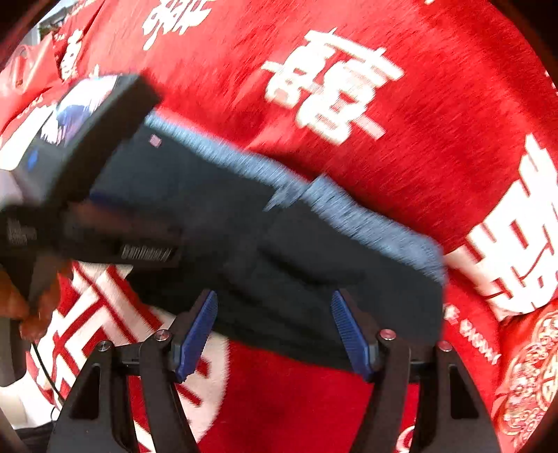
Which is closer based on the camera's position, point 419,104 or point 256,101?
point 419,104

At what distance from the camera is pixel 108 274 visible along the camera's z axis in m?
0.178

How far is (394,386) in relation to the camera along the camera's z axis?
0.047 meters

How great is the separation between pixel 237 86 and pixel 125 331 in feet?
1.194

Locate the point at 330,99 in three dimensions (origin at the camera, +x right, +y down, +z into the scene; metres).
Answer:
(0.074, -0.176, 0.237)

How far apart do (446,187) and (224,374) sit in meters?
0.346

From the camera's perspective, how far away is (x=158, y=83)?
31.8 cm

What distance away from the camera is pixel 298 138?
275 mm

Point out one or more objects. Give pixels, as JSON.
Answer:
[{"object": "pants", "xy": [279, 244]}]

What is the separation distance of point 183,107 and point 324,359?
463 millimetres

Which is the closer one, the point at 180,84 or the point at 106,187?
the point at 106,187

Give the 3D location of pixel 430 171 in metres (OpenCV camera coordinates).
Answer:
(0.208, -0.082, 0.223)

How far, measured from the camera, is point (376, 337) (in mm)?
72

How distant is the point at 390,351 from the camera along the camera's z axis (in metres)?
0.062

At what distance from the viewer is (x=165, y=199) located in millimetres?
233

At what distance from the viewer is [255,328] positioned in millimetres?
187

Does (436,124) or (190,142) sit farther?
(190,142)

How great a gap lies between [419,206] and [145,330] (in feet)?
1.172
